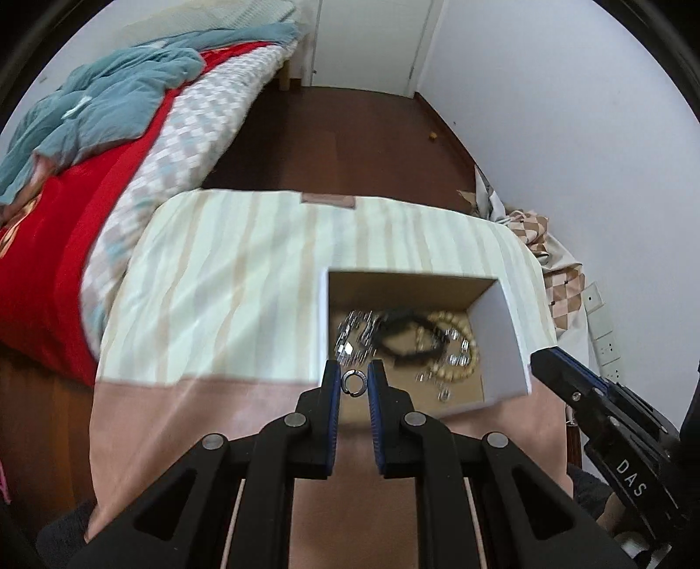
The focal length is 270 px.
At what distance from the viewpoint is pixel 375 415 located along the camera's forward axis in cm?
8.6

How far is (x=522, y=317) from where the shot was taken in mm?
311

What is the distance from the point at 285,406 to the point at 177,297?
0.163 m

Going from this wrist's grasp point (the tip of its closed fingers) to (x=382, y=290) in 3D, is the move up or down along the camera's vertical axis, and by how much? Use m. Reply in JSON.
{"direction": "up", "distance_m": 0.040}

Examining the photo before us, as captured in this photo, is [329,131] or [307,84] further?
[307,84]

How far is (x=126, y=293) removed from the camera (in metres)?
0.235

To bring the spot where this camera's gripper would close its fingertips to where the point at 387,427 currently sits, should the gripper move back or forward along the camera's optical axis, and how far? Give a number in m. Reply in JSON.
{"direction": "back", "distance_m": 0.052}

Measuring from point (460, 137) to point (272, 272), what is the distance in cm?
158.6

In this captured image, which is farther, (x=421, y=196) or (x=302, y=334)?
(x=421, y=196)

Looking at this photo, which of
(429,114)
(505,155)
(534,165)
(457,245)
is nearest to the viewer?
(457,245)

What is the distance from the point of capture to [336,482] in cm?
19.5

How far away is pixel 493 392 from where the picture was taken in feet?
0.778

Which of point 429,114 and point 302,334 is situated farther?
point 429,114

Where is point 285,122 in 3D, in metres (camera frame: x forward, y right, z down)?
(1.275, -0.382, -1.007)

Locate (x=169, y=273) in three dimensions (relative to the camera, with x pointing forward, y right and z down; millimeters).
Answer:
(257, -210, -27)

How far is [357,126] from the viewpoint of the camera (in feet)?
4.418

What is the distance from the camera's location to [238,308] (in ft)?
0.812

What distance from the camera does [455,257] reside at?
34.0cm

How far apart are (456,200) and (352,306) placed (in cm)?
110.6

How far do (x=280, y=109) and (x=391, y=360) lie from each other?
175.1 cm

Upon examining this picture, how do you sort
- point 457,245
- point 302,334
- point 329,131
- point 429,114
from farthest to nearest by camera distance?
1. point 429,114
2. point 329,131
3. point 457,245
4. point 302,334

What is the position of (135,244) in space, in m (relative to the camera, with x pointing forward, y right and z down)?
(0.268, -0.291, -0.071)

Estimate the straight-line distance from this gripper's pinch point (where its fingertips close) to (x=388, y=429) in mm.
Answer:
55

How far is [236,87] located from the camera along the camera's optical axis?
543 mm

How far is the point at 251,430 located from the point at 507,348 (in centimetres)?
24.9

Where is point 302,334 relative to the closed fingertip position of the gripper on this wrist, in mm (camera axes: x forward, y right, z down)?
(125, -48, 2)

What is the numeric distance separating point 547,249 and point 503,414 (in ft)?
2.304
